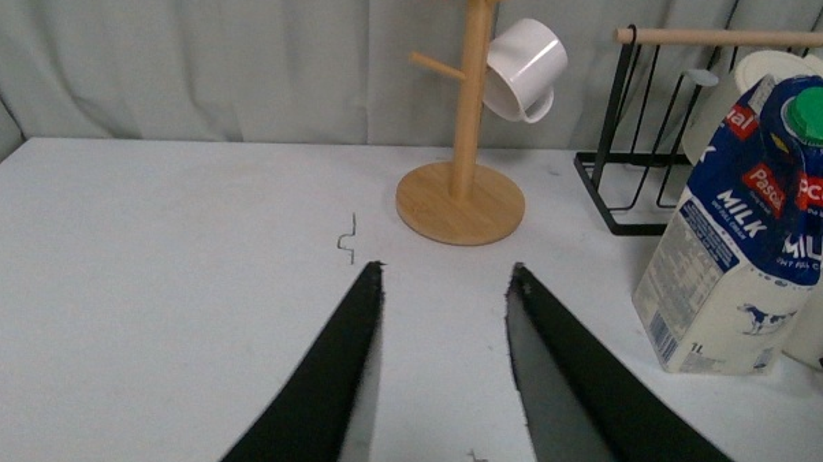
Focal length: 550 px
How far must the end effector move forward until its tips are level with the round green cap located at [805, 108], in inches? approx. 7.4 in
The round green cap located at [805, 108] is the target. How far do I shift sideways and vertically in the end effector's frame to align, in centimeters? 21.9 cm to the right; 5.6 cm down
